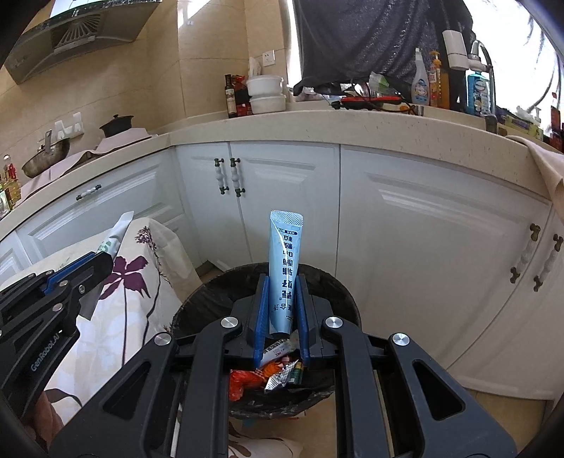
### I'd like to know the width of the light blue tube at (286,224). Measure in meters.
0.016 m

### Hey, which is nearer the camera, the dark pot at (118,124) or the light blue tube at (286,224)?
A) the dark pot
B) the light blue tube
B

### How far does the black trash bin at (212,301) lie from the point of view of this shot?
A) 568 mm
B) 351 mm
B

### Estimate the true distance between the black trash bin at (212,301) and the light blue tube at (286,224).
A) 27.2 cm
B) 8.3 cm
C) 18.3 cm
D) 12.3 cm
A

